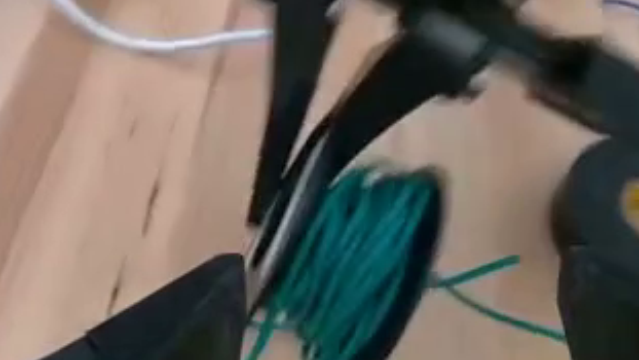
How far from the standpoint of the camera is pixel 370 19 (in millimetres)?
343

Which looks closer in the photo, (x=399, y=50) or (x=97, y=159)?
(x=399, y=50)

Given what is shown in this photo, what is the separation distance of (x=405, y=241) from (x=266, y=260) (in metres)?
0.042

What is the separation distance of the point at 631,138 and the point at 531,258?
0.318ft

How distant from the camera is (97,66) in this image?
31.6 cm

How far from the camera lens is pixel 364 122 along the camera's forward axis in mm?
191

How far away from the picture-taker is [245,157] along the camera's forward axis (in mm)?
291

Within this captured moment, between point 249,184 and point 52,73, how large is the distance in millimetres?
112

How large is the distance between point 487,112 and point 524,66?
0.123 meters

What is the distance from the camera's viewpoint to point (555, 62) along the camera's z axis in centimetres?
18.9

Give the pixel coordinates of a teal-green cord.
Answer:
(358, 272)

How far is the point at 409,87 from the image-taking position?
7.21 inches

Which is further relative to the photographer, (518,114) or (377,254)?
(518,114)

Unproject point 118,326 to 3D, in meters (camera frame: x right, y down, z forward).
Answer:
(-0.023, 0.017, 0.079)

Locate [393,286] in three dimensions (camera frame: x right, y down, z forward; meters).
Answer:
(0.018, 0.026, 0.164)

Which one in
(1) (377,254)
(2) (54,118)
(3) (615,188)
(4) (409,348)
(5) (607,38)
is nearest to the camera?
(1) (377,254)

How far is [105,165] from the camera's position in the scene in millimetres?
285

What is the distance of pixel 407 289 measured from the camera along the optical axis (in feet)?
0.545
